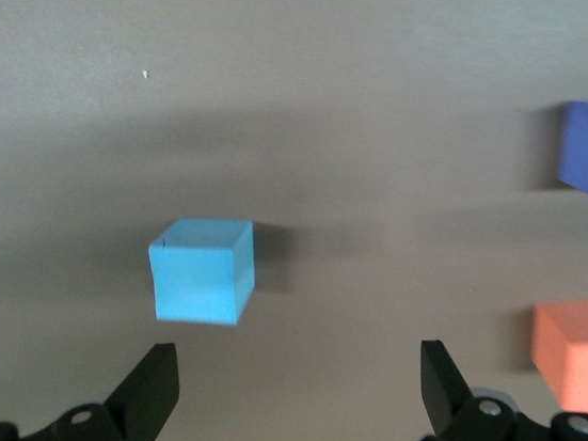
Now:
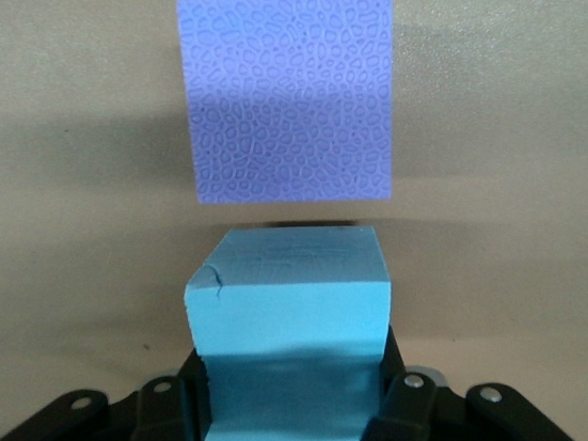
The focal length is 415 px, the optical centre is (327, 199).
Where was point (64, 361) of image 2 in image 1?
[424, 300]
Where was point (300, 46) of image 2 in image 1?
out of view
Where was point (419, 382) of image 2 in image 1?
on the gripper
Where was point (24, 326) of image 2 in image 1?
[404, 277]
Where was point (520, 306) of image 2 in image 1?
out of view
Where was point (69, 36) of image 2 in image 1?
[477, 107]
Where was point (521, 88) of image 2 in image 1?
out of view
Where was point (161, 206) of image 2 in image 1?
[510, 204]
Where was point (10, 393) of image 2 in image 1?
[385, 320]
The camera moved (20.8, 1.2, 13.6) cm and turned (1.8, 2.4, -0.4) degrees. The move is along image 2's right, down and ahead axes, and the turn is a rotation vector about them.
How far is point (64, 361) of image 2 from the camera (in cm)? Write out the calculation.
Same point in image 1: (424, 300)
Lens distortion: small
Without the rotation = (424, 300) rotated by (-1.8, -2.4, 0.4) degrees = (406, 314)
Shift in x = 406 - 64 = 342 px
Pixels from centre = 406 - 327 = 79 px
Depth = (focal length * move right - pixels from centre * move ahead) / shift = (415 * 20.8 - 79 * 13.6) / 342 = (8632 - 1074.4) / 342 = 7557.6 / 342 = 22.1 cm
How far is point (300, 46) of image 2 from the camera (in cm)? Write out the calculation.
Same point in image 1: out of view, so can't triangulate
Depth by eye ~ 11.3 cm
